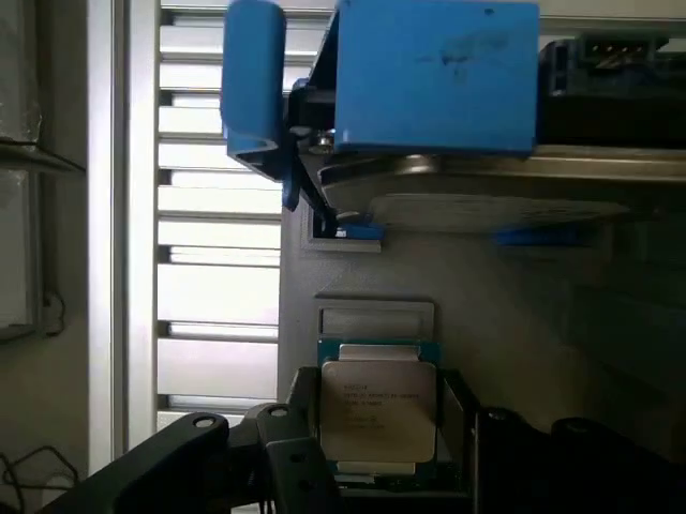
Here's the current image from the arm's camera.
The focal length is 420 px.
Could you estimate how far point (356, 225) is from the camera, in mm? 189 mm
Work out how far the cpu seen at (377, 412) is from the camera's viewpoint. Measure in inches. 6 in
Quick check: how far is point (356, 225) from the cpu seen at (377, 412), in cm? 8 cm
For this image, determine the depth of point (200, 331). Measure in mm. 224 mm
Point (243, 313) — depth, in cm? 22 cm
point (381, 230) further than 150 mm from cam Yes
